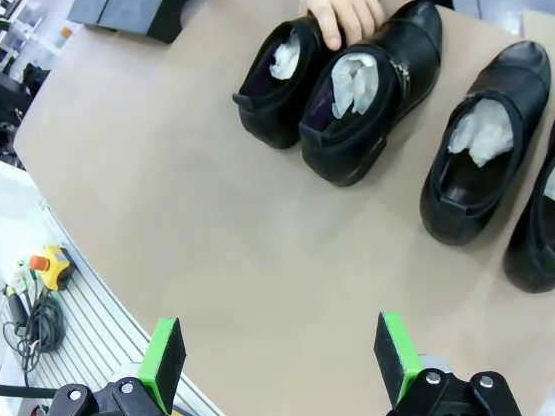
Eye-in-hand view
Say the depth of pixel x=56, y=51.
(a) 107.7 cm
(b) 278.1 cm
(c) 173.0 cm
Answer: (b) 278.1 cm
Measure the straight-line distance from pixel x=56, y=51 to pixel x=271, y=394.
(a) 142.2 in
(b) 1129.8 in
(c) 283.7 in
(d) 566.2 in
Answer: (a) 142.2 in
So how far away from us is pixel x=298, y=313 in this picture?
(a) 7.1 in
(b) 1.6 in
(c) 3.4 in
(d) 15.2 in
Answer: (d) 15.2 in
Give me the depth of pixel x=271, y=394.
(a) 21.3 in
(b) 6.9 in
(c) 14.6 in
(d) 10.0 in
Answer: (c) 14.6 in
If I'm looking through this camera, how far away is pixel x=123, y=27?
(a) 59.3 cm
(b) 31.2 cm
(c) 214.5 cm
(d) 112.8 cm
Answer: (a) 59.3 cm
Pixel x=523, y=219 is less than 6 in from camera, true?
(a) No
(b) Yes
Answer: (a) No
